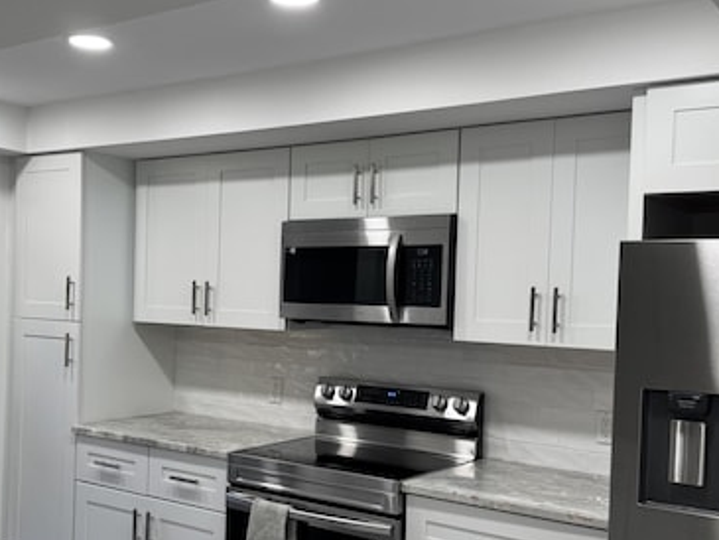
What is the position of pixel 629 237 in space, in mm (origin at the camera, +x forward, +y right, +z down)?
(2564, 749, -88)

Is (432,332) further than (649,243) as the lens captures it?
Yes

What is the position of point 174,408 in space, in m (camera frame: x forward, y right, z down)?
(4.24, -0.90, 0.67)

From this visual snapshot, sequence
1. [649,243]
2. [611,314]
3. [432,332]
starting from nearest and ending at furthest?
[649,243]
[611,314]
[432,332]

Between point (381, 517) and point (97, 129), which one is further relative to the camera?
point (97, 129)

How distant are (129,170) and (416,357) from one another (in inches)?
61.9

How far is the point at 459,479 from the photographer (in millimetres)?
2908

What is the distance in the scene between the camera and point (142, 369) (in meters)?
4.09

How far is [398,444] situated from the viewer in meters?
3.51

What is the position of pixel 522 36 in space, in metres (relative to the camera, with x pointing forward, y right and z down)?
(2.70, 0.47, -0.68)

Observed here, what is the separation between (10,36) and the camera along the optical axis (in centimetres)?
210

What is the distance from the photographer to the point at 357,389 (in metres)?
3.61

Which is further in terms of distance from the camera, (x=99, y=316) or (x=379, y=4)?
(x=99, y=316)

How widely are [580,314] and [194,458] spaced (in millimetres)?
1537

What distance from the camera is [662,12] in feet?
8.12

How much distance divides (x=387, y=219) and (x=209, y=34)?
0.91 meters

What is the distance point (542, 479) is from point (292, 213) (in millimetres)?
1389

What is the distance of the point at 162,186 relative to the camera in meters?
3.95

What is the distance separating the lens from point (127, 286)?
401cm

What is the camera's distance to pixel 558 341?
116 inches

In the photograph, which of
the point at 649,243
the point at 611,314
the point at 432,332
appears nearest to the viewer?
the point at 649,243

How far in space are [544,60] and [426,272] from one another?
0.86 m

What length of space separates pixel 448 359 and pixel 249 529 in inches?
39.1
